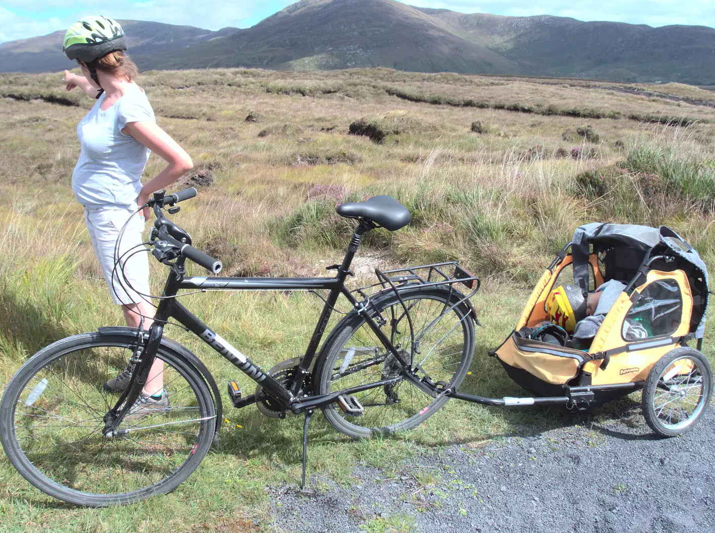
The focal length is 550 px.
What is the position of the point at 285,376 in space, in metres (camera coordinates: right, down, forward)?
(-0.40, 0.61, 3.05)

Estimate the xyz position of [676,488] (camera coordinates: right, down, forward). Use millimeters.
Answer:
(1665, 1159, 2918)

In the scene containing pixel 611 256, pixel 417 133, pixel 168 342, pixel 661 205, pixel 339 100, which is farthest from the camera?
pixel 339 100

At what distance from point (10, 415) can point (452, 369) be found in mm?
2716

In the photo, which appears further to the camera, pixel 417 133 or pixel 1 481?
pixel 417 133

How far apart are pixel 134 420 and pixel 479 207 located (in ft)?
17.3

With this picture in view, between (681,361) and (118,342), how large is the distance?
3230 mm

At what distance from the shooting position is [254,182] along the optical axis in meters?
15.0

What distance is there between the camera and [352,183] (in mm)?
11300

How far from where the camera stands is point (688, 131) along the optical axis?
20.4m

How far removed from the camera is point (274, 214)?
8614mm

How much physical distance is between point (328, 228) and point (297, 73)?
59377 mm

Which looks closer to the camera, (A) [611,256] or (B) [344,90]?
(A) [611,256]

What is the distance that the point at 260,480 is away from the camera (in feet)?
9.49

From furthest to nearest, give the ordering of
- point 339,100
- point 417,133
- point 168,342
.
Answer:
point 339,100 → point 417,133 → point 168,342

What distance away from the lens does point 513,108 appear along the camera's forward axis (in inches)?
1484

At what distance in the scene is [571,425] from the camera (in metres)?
3.48

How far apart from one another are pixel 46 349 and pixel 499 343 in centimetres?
332

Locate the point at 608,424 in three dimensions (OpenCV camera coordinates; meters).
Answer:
(1.58, 0.99, 3.50)

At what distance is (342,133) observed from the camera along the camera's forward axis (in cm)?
2462

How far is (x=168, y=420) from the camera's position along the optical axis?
10.3 feet

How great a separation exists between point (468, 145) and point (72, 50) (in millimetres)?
18373

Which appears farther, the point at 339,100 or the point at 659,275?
the point at 339,100
